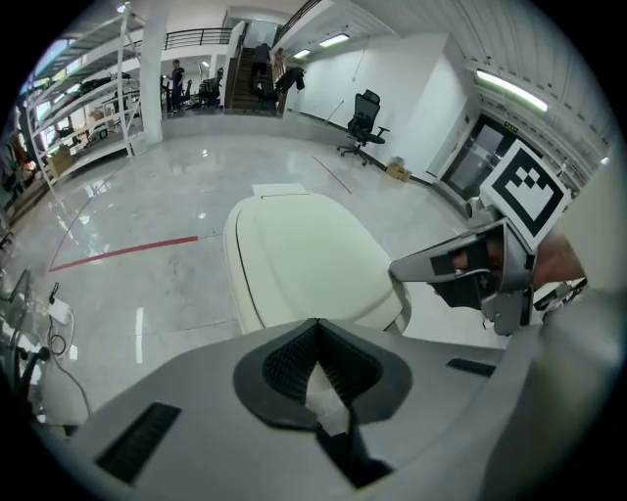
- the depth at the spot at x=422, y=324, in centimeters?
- 61.1 centimeters
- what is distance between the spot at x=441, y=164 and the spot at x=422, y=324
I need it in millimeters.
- 4161 millimeters
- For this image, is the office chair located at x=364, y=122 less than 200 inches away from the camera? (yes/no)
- yes
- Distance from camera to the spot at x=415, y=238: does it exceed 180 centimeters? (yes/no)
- no
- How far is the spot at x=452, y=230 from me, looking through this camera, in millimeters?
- 1631 millimeters
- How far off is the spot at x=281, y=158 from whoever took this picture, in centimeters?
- 140.0 centimeters
